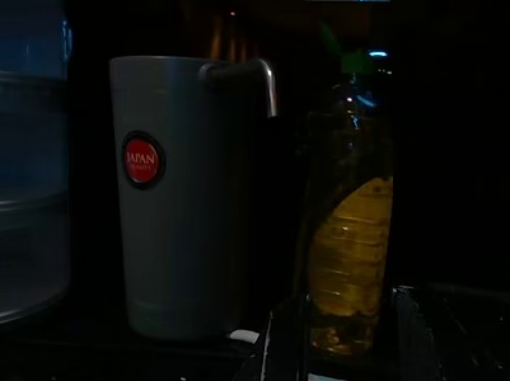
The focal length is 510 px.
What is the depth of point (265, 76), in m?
0.308
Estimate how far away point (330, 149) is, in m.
0.428
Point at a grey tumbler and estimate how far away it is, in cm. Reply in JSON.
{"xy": [186, 117], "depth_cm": 39.1}
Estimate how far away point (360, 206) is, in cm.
43.7
